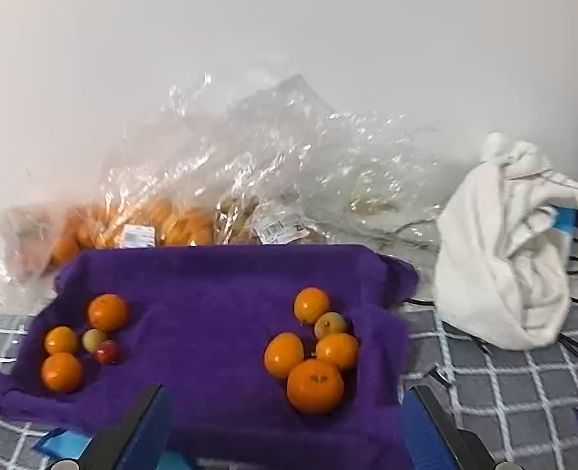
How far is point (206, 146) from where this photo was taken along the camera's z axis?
0.476 meters

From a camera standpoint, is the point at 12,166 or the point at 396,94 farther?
the point at 12,166

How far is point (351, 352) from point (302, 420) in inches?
2.58

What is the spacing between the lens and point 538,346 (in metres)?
0.287

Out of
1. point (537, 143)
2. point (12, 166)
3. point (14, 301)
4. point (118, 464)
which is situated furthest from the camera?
point (12, 166)

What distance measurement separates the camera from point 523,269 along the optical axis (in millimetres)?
306

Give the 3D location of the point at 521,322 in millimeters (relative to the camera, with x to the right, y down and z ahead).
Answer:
(191, 66, 283)

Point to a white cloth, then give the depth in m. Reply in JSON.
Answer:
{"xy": [506, 261], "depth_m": 0.300}

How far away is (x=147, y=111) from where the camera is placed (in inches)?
19.23

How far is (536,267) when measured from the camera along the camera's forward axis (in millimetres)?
318

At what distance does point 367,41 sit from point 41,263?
474 mm

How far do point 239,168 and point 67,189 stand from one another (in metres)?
0.295

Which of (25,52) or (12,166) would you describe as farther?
(12,166)

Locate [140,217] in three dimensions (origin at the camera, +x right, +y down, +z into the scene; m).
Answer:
(-0.186, -0.025, 0.480)

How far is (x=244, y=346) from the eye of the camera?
13.49 inches

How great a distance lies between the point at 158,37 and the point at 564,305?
1.724ft

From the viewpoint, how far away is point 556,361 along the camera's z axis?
288 millimetres

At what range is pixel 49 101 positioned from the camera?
47.7 centimetres
